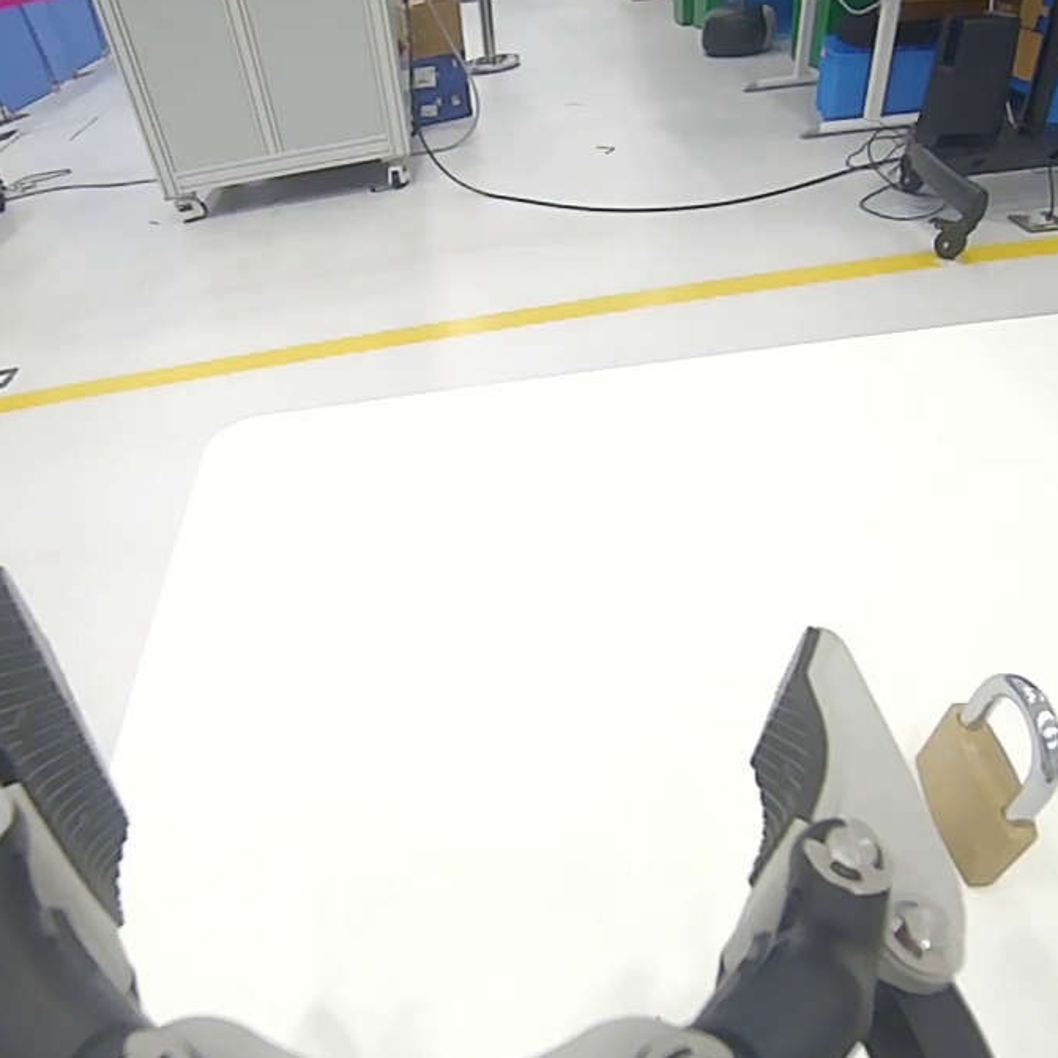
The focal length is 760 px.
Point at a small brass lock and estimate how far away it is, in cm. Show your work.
Position in the image: (986, 814)
Edges: (947, 712), (1036, 830)
Apparent span = sqrt((1036 - 947)**2 + (830 - 712)**2) = 148 px
Real span ~ 4.0 cm
Depth = focal length * real span / apparent span = 760 * 4.0 / 148 = 20.5 cm
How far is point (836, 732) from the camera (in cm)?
9.9
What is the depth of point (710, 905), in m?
0.23
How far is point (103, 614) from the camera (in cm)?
140.3
